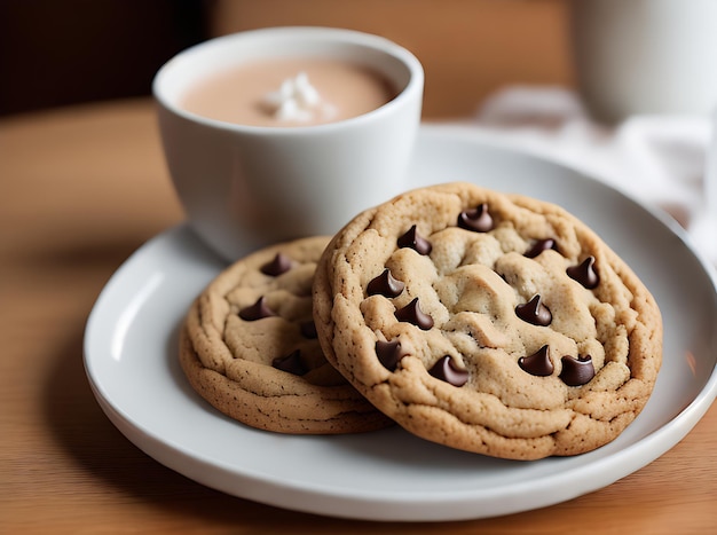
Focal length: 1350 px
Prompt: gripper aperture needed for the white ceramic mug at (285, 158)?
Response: 3.2 inches.

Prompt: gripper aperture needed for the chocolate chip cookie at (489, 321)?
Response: 3.7 inches.

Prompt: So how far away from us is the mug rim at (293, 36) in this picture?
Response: 18.4 inches.

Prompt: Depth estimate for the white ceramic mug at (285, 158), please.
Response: 16.2 inches.

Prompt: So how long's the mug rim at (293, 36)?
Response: 3.6 inches.

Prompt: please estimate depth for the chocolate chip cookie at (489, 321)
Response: 14.2 inches.

